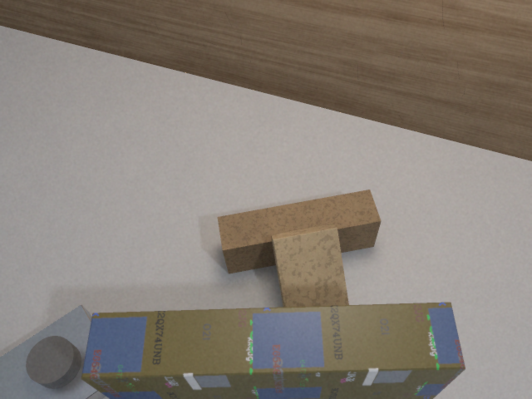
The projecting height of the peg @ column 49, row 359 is 1.7 cm.
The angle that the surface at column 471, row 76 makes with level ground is 90°.
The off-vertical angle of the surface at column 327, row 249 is 50°.
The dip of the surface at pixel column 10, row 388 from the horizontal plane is 0°.
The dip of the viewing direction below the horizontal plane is 57°.
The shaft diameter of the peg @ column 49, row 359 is 3.5 cm.
